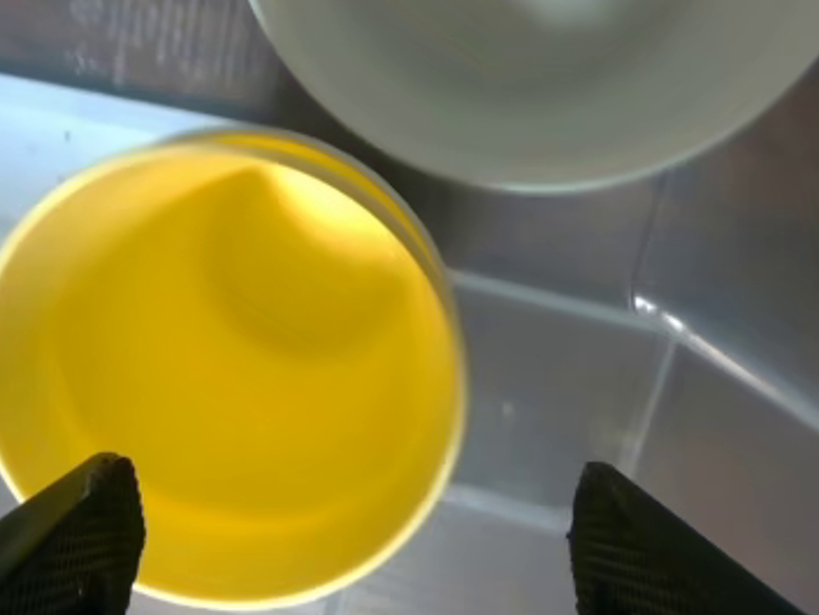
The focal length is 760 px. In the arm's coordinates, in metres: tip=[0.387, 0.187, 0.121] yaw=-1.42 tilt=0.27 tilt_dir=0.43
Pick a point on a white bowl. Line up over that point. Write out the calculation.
White bowl: pixel (581, 119)
Spot straight below the gripper: (380, 303)
Gap right in the image ≈ 0.045 m
Gap up in the image ≈ 0.051 m
Image right, in the arm's axes = (cos(yaw), sin(yaw)) = (cos(-1.42), sin(-1.42)) = (0.150, -0.989)
Image up, in the arm's axes = (-sin(yaw), cos(yaw)) = (0.989, 0.150)
Move = gap right × image right + gap up × image up = 0.045 × (0.150, -0.989) + 0.051 × (0.989, 0.150) = (0.057, -0.037) m
Goal = tip + move = (0.387, 0.187) + (0.057, -0.037) = (0.444, 0.150) m
Distance to move = √(0.057² + (-0.037)²) = 0.068 m
Lined up already (within 0.02 m)? 0.068 ≥ 0.02, so no
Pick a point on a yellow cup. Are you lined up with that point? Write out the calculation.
Yellow cup: pixel (216, 335)
Spot straight below the gripper: (380, 303)
Gap right in the image ≈ -0.044 m
Gap up in the image ≈ -0.008 m
Image right, in the arm's axes = (cos(yaw), sin(yaw)) = (cos(-1.42), sin(-1.42)) = (0.150, -0.989)
Image up, in the arm's axes = (-sin(yaw), cos(yaw)) = (0.989, 0.150)
Move = gap right × image right + gap up × image up = -0.044 × (0.150, -0.989) + (-0.008) × (0.989, 0.150) = (-0.015, 0.042) m
Goal = tip + move = (0.387, 0.187) + (-0.015, 0.042) = (0.372, 0.229) m
Distance to move = √((-0.015)² + 0.042²) = 0.045 m
Lined up (within 0.02 m)? 0.045 ≥ 0.02, so no
